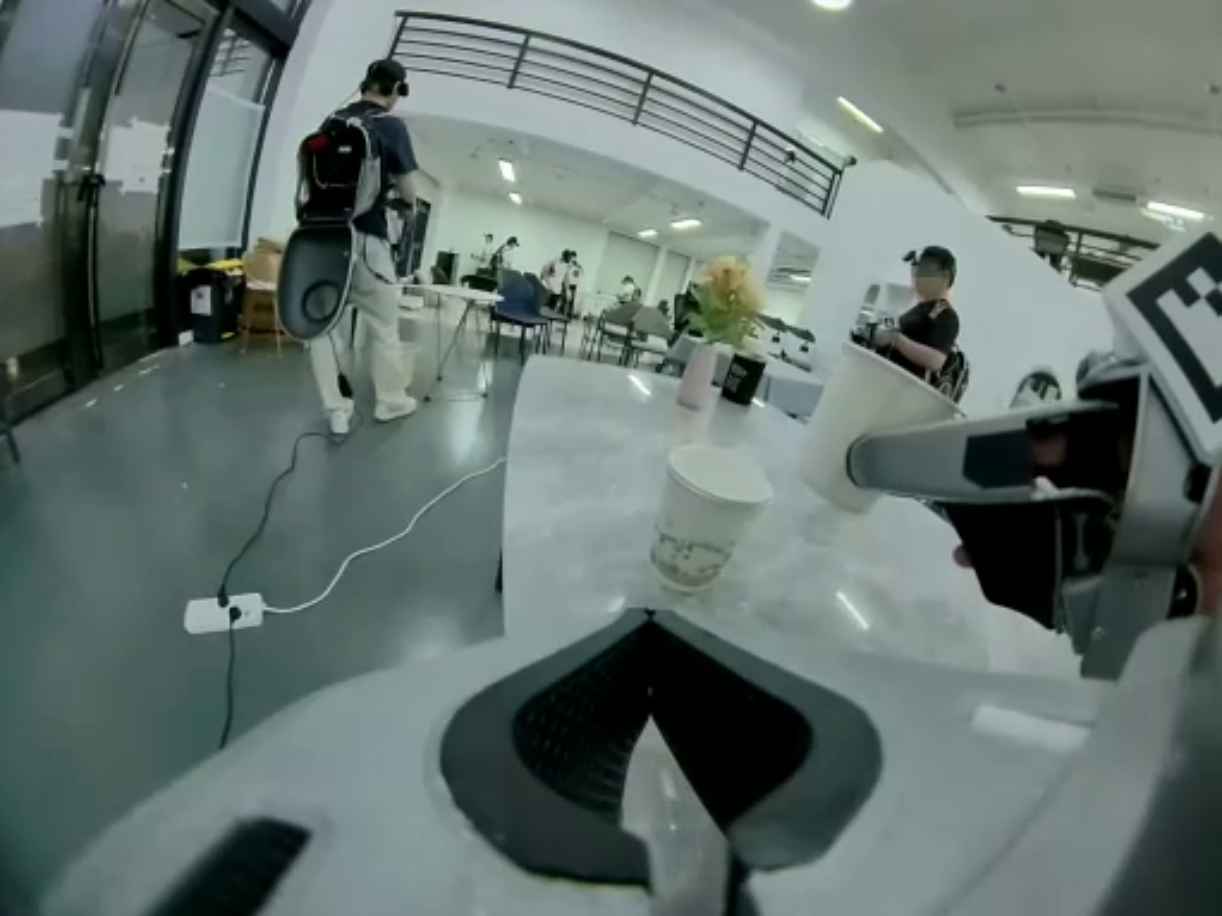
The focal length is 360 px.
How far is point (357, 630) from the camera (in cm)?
71.3
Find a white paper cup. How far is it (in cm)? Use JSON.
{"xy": [709, 517], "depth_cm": 21.7}
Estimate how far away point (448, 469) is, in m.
1.486
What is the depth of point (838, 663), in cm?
21.4
